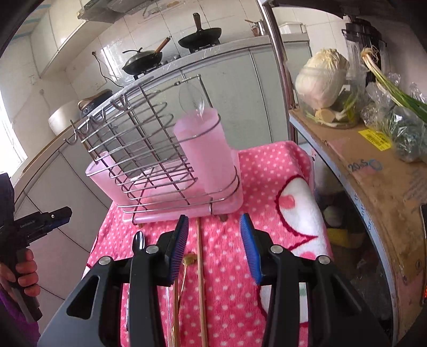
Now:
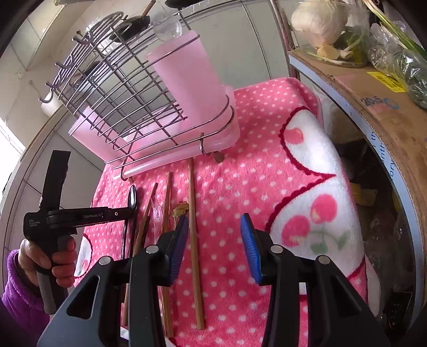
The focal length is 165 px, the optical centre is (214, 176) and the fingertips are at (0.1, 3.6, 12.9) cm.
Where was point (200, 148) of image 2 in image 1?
[209, 210]
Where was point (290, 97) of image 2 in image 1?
[287, 165]
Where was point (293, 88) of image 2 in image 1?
[291, 154]
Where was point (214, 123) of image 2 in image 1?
[223, 192]
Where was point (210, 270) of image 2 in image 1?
[215, 308]
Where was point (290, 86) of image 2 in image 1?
[288, 152]
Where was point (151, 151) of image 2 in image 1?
[164, 206]
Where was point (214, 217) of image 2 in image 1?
[218, 267]
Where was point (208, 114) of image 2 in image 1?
[219, 185]
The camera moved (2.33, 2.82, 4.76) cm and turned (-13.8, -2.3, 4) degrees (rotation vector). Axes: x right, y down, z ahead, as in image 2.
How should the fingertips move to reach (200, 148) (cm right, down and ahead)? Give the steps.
Match in image 1: (209, 210)
Lens distortion: small
With the camera's turn undone = (209, 210) rotated by (13.8, 2.3, -4) degrees = (217, 170)
Parallax in y = 170 - 148 = 22 px
Pixels from centre = 170 - 176 = -6 px
Depth = (focal length · move down - pixels from centre · move ahead) / parallax = (165 · 2.82 - (-6) · 4.76) / 22 = (465.3 - (-28.56)) / 22 = 493.86 / 22 = 22.4 cm
Right of the camera = (x - centre x) · depth / focal length = (200 - 214) · 22.4 / 165 = -1.9 cm
Down from the camera = (y - centre y) · depth / focal length = (148 - 176) · 22.4 / 165 = -3.8 cm
From the fingertips = (right, down, depth) - fingertips = (-1.9, -3.8, 22.4) - (0.1, 3.6, 12.9) = (-2.0, -7.4, 9.5) cm
Between the fingers? no
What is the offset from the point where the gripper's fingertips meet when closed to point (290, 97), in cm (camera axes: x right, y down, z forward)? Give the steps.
Match in image 1: (287, 165)
Lens distortion: too large to triangulate
Depth by eye ≈ 22.9 cm
Right of the camera ≈ 12.6 cm
Down from the camera ≈ -12.9 cm
From the fingertips = (right, down, depth) - fingertips = (12.6, -12.9, 22.9) - (0.1, 3.6, 12.9) = (12.5, -16.5, 10.0) cm
Between the fingers? no
